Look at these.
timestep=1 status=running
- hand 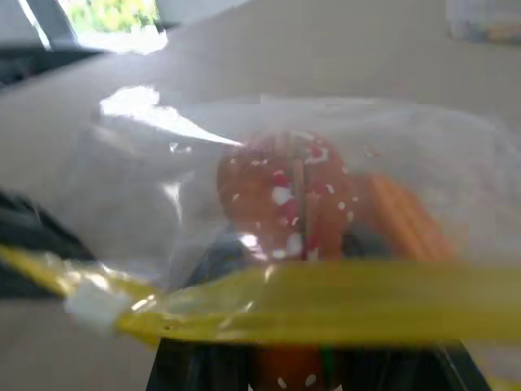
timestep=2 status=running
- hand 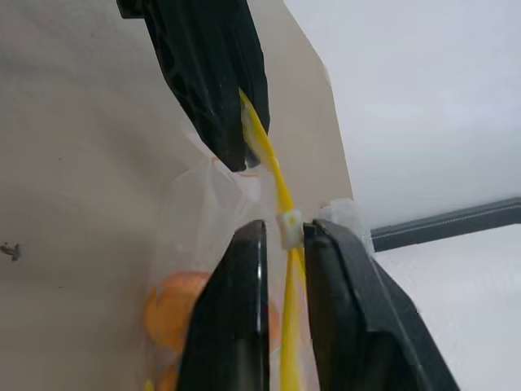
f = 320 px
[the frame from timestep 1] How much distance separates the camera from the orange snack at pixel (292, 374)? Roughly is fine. 0.06 metres.
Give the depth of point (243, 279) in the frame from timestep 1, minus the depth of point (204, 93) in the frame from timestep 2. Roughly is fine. -0.04 metres.
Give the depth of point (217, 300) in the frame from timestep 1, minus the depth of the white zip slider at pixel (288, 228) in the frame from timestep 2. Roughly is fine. -0.03 metres.
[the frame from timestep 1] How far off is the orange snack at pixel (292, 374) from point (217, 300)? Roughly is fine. 0.02 metres.
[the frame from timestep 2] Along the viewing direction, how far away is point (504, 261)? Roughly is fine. 0.71 metres.
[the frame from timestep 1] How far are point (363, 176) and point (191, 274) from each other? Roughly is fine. 0.09 metres.
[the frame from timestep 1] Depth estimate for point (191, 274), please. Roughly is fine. 0.08 metres.
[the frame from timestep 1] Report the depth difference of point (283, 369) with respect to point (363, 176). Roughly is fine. -0.07 metres.
